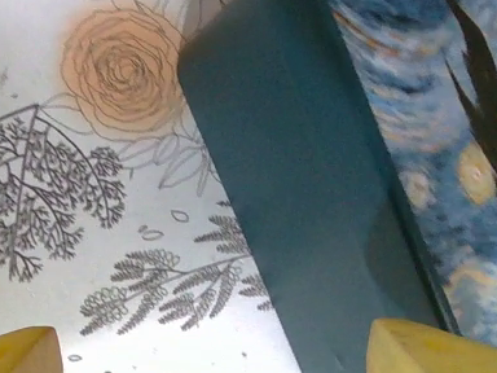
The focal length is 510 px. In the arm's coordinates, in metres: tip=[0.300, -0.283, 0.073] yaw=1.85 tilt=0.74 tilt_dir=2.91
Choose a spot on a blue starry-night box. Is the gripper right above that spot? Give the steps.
Blue starry-night box: at (400, 95)
Spot straight below the gripper: (135, 316)
Error right in the image ≈ 0.030 m
Error up in the image ≈ 0.047 m
Image right, in the arm's axes = (cos(yaw), sin(yaw)) = (cos(1.85), sin(1.85)) = (-0.276, 0.961)
Image up, in the arm's axes = (-sin(yaw), cos(yaw)) = (-0.961, -0.276)
Move = error right × image right + error up × image up = 0.030 × (-0.276, 0.961) + 0.047 × (-0.961, -0.276) = (-0.053, 0.016) m
New position = tip + move = (0.300, -0.283) + (-0.053, 0.016) = (0.247, -0.267) m
Distance to move = √((-0.053)² + 0.016²) = 0.055 m
Lined up (within 0.02 m)? 0.055 ≥ 0.02, so no
